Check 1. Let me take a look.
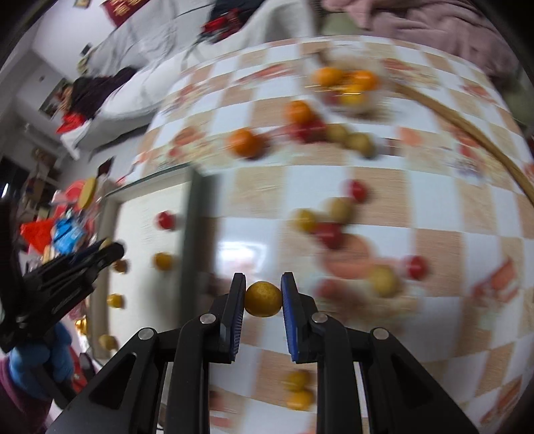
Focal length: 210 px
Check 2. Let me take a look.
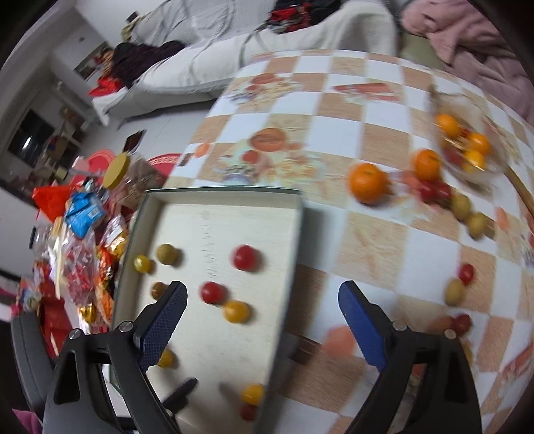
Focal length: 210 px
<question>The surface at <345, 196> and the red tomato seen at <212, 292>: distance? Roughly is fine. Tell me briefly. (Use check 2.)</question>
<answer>Roughly 16 cm.</answer>
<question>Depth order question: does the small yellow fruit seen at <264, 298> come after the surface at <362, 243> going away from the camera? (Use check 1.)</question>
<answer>Nope</answer>
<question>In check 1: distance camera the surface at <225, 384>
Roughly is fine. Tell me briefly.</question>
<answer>I'd estimate 17 cm.</answer>
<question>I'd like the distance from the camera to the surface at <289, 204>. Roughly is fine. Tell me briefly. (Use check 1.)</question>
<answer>20 cm from the camera.</answer>
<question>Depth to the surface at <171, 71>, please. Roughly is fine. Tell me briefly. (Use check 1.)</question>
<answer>I'd estimate 73 cm.</answer>
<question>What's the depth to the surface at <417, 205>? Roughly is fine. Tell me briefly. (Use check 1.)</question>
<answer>Depth: 16 cm.</answer>
